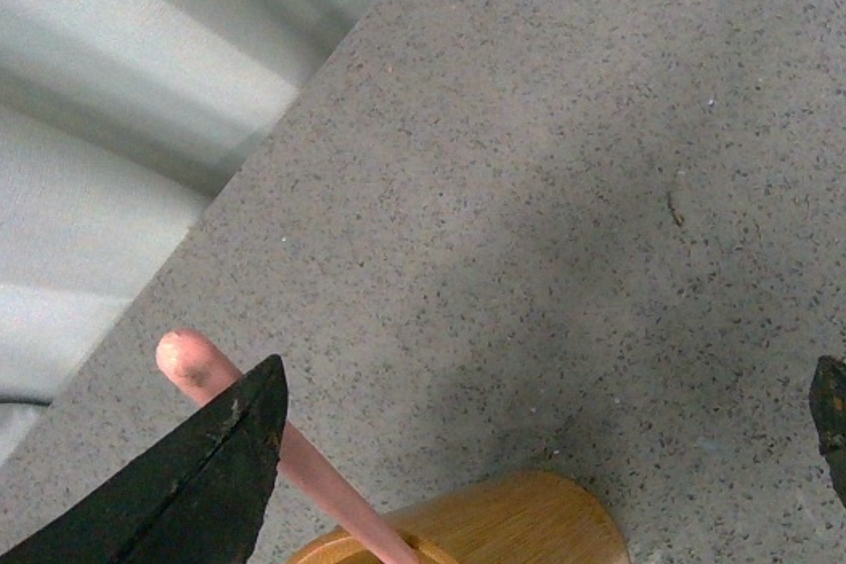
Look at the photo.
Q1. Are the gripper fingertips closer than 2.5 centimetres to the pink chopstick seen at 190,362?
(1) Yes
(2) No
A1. (2)

